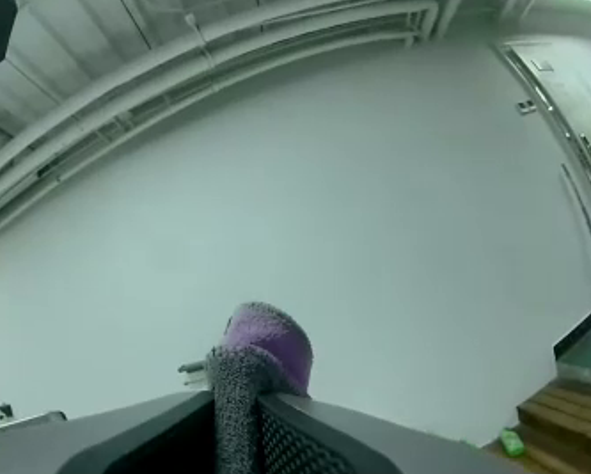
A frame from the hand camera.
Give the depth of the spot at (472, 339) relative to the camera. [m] 1.28
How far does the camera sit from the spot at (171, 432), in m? 0.06
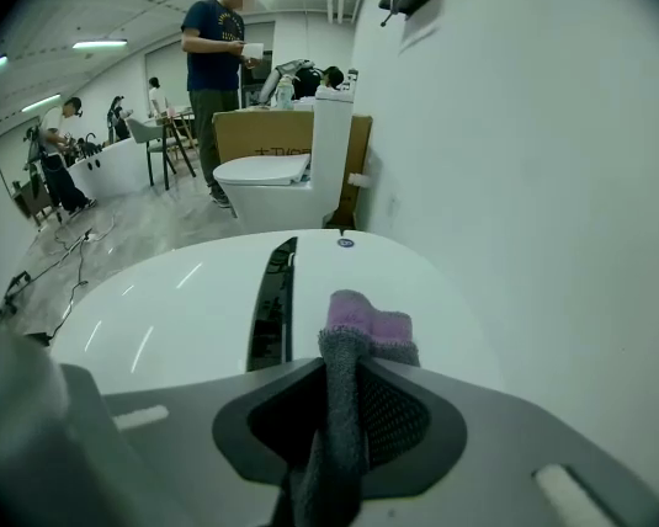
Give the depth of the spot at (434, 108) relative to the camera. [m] 0.29
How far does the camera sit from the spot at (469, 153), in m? 0.21
